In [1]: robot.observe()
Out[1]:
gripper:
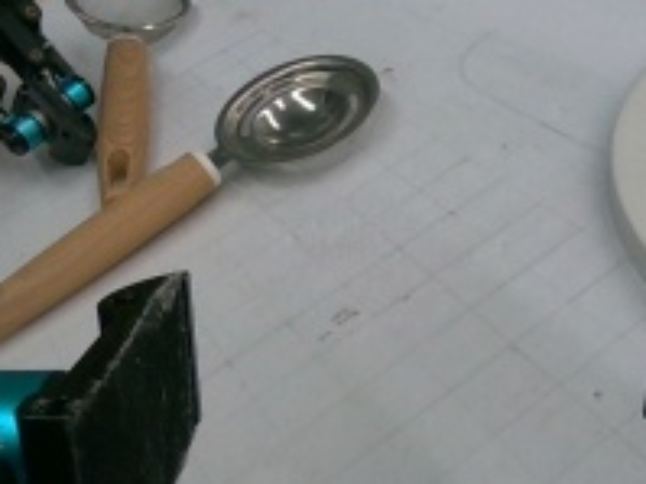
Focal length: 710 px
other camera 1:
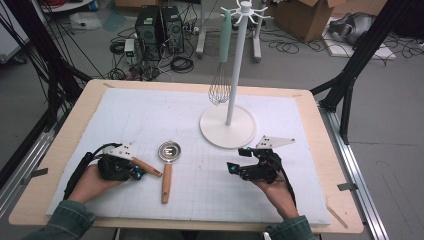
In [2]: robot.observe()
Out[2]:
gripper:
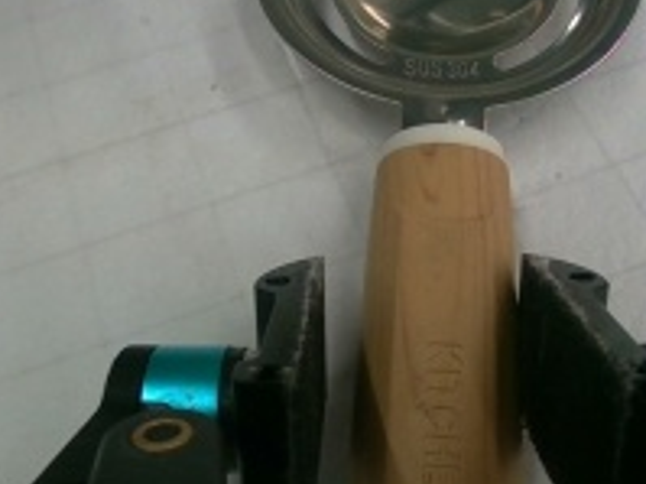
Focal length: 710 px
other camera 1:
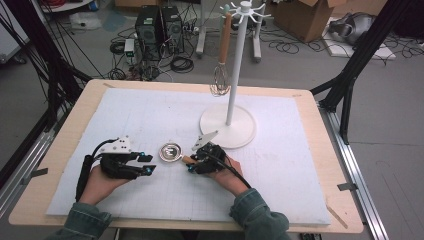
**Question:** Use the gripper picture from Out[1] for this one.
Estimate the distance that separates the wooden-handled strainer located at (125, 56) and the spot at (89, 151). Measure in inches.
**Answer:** 2.5 inches

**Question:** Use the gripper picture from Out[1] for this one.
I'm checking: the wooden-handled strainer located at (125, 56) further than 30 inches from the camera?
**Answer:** No

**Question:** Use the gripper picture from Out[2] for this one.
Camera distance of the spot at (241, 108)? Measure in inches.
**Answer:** 5.5 inches

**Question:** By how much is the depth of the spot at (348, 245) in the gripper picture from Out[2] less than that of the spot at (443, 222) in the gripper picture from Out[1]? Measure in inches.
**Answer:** 5.0 inches

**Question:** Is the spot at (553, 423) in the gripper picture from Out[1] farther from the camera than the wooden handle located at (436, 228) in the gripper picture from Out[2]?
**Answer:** Yes

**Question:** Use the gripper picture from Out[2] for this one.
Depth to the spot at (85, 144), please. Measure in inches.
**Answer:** 5.5 inches

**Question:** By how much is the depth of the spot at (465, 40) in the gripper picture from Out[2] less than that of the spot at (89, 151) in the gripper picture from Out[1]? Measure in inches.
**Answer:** 8.3 inches

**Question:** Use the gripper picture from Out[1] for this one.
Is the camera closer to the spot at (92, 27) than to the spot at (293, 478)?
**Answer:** No

